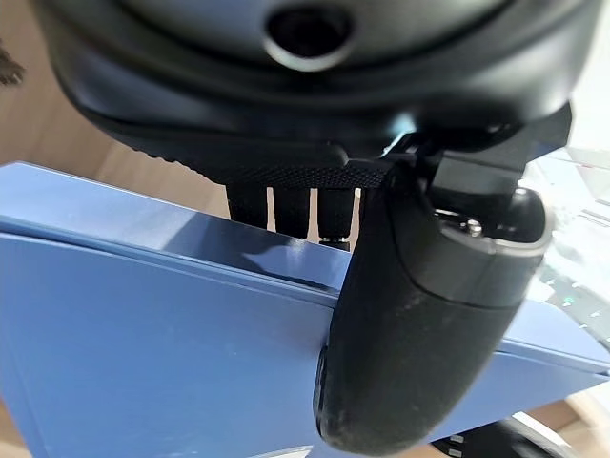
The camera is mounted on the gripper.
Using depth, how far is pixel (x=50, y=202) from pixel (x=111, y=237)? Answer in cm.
2 cm

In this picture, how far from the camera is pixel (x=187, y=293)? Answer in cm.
9 cm

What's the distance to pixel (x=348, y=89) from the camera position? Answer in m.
0.05 m

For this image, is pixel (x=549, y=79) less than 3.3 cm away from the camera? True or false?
false

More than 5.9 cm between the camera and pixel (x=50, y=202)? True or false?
true

